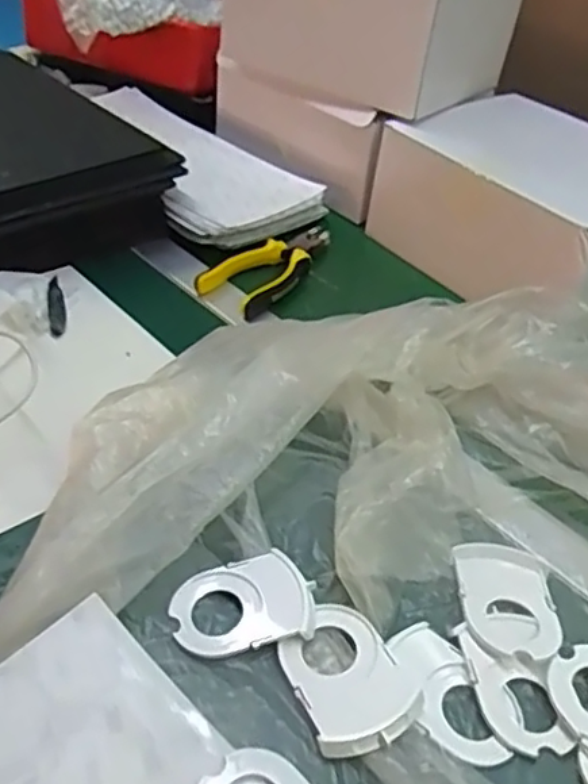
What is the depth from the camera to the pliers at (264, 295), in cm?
72.1
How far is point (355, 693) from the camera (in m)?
0.40
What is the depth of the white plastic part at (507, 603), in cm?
45.1
